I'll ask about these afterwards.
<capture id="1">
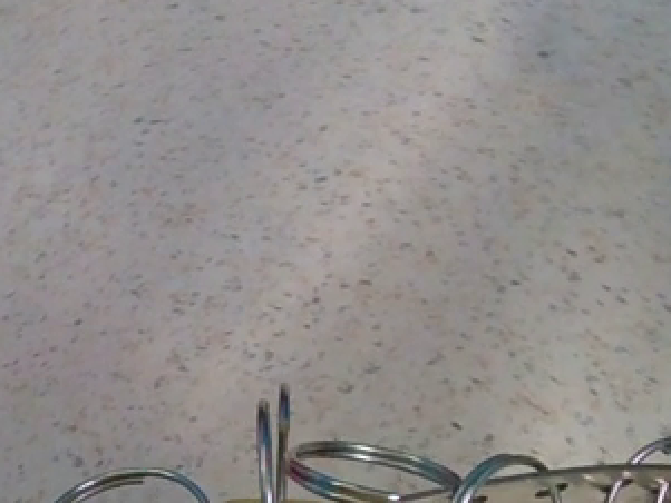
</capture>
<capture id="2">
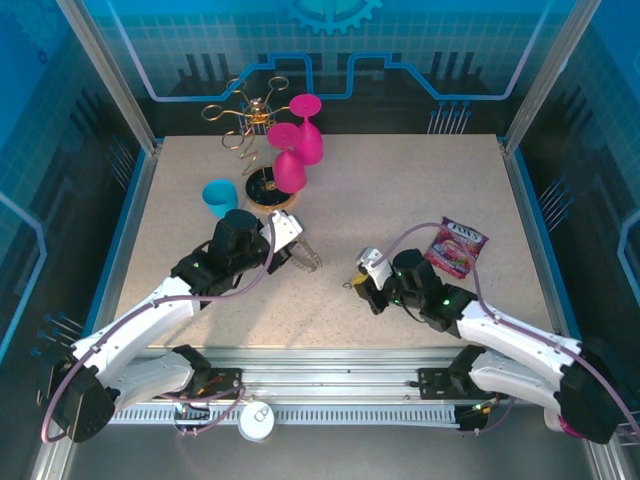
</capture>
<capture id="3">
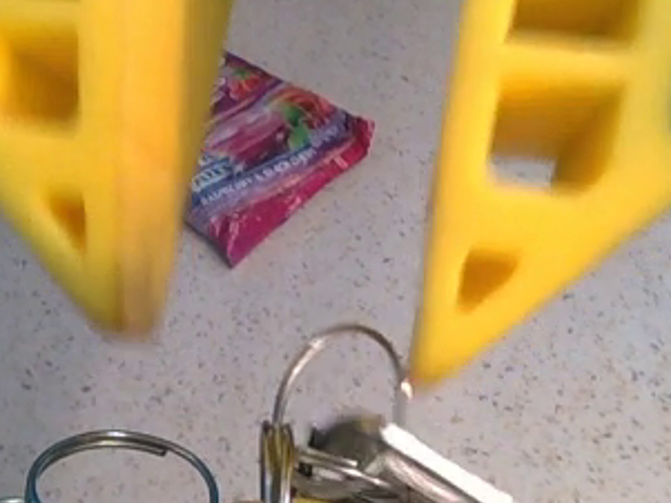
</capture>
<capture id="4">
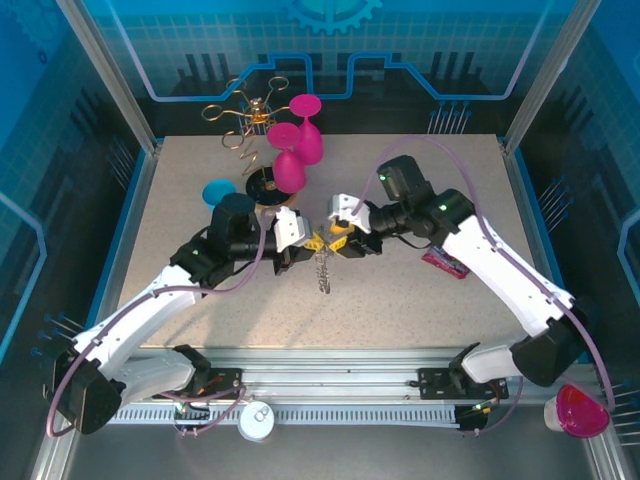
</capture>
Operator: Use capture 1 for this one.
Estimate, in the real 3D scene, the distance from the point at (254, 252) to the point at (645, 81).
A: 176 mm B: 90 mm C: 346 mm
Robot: A
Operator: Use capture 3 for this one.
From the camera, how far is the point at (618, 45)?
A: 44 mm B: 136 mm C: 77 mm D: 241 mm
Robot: C
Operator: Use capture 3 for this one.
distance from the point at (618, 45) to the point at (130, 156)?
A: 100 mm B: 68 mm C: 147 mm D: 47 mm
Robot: D
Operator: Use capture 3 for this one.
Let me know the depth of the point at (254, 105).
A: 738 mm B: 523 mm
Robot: B
